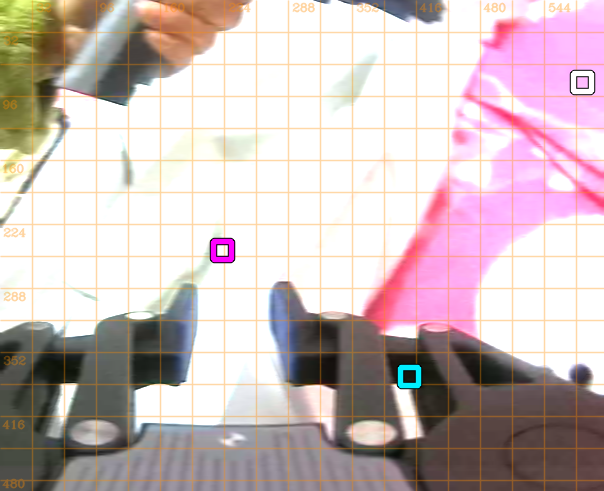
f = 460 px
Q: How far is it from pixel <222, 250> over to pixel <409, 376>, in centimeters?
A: 17.5 centimetres
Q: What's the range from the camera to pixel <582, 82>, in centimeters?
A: 21.3 centimetres
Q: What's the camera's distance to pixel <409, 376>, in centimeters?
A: 9.3 centimetres
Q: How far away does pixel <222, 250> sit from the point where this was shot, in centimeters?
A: 25.4 centimetres
